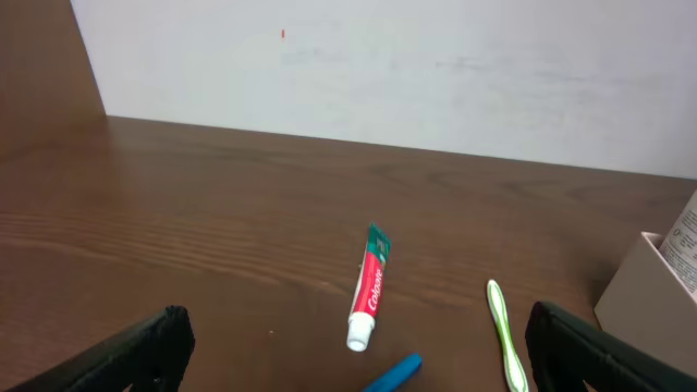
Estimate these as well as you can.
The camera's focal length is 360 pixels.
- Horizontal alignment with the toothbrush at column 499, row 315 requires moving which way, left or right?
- The answer is right.
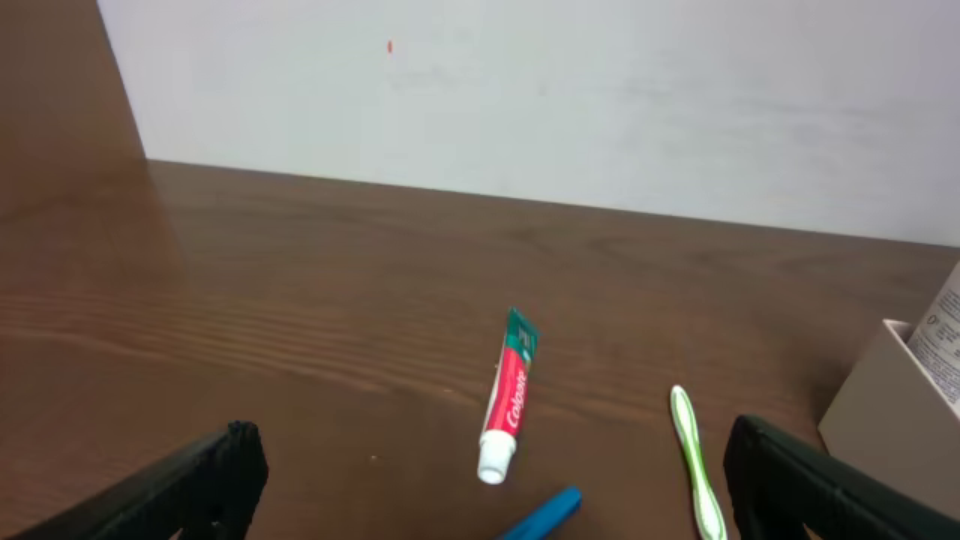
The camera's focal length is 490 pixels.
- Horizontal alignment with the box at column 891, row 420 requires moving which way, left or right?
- The answer is right.
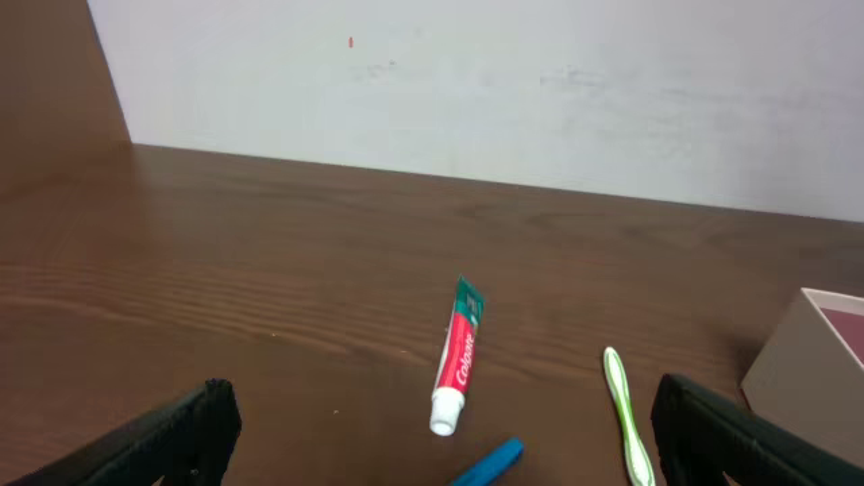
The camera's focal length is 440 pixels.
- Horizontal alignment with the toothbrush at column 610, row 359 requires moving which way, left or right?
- The answer is right.
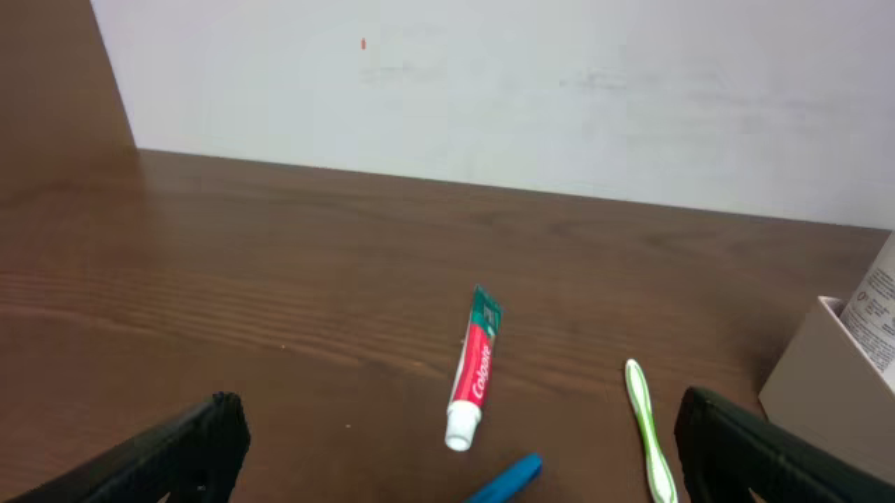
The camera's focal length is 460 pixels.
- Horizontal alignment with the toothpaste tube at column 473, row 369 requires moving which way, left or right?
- The answer is right.
